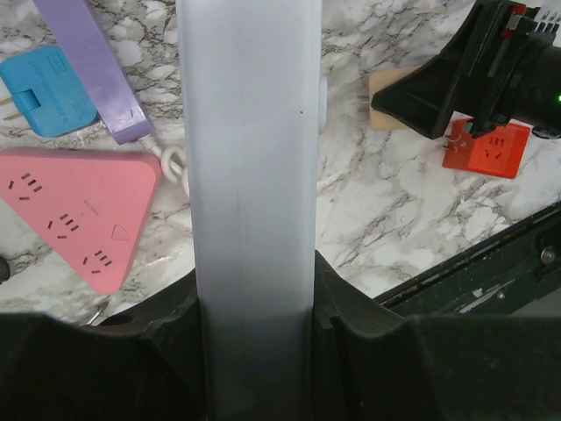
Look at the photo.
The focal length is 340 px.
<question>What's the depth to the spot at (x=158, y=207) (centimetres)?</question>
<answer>34.3cm.</answer>
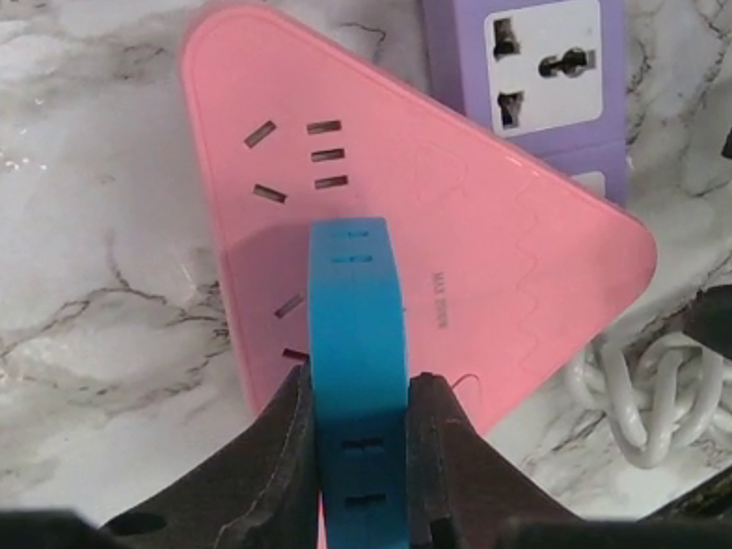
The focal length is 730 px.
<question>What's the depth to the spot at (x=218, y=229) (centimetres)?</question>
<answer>16.9cm.</answer>
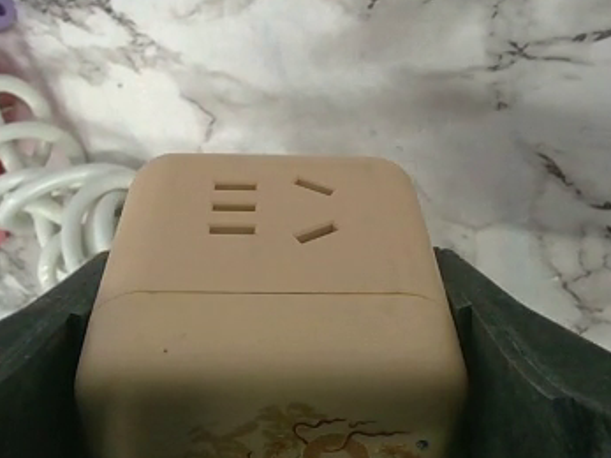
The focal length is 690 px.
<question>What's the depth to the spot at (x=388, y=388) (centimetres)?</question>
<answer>9.6cm.</answer>
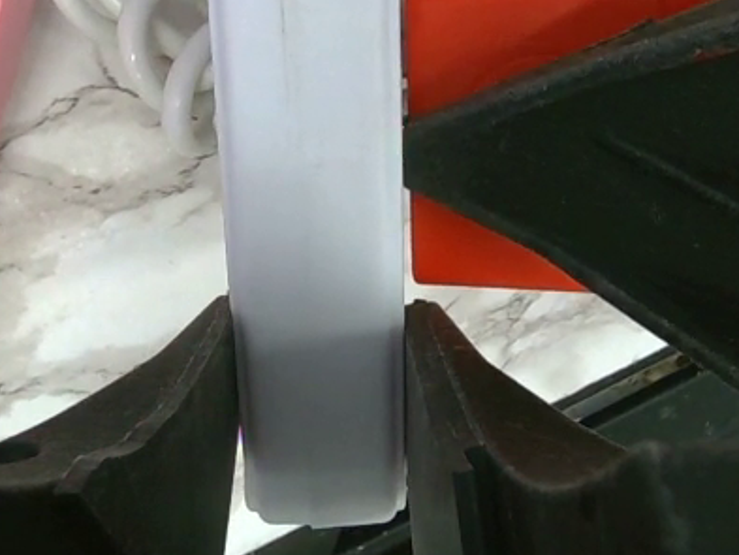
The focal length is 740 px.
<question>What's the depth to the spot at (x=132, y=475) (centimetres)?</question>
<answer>7.0cm.</answer>
